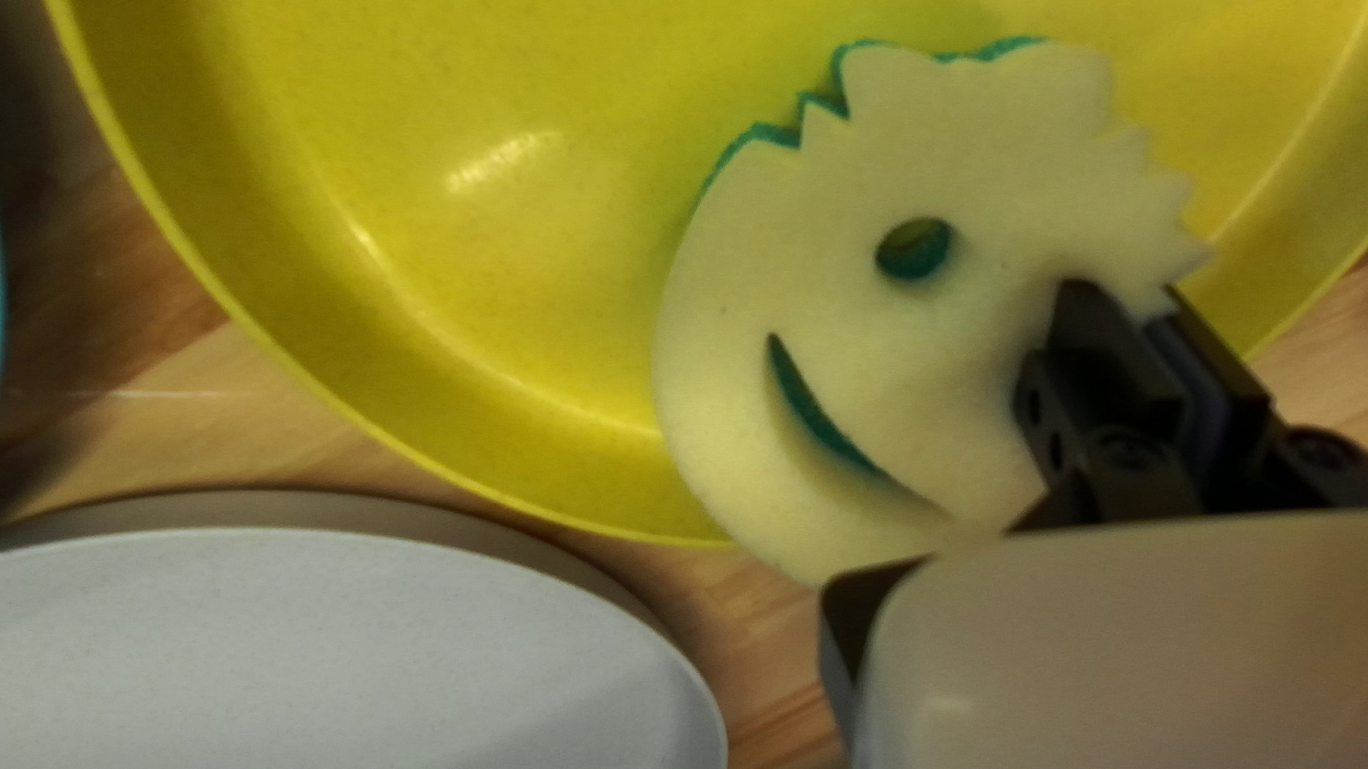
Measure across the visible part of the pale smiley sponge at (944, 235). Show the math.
True size ≈ 10.4 cm
Edge pixels: (735, 538), (1074, 47)
Apparent size = √((1074 - 735)² + (538 - 47)²) = 597 px
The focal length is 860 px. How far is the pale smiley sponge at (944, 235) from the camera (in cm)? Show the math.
Depth = focal length × true size / apparent size = 860 × 10.4 / 597 = 15.0 cm
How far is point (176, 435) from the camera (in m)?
0.185
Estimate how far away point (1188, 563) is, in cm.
7.5
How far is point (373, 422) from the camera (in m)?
0.164
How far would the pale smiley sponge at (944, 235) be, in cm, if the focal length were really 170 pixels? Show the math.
Depth = focal length × true size / apparent size = 170 × 10.4 / 597 = 3.0 cm
